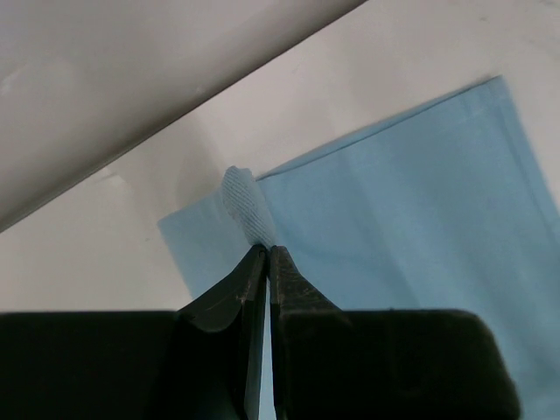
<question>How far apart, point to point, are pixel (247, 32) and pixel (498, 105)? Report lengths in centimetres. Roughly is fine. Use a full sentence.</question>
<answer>Measured point to point, pixel (247, 32) and pixel (498, 105) are 21 cm apart.</answer>
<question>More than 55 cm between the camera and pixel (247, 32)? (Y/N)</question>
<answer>N</answer>
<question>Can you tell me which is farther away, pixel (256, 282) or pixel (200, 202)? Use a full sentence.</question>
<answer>Of pixel (256, 282) and pixel (200, 202), the more distant from the viewpoint is pixel (200, 202).</answer>
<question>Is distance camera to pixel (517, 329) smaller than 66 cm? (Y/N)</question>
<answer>Y</answer>
